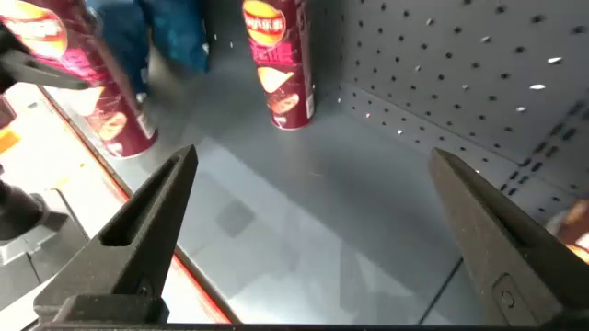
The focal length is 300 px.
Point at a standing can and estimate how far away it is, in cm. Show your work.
Position in the image: (280, 60)
Edge pixels: (256, 66), (309, 59)
Span in pixels = sqrt((309 - 256)^2 + (66 - 59)^2) = 53 px
True span ≈ 6.3 cm
Distance from the camera = focal length * true span / span in pixels = 300 * 6.3 / 53 = 35.7 cm
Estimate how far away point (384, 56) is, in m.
0.32
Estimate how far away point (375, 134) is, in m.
0.41
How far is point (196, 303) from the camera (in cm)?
33.1
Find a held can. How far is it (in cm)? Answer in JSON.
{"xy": [83, 74], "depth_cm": 27.7}
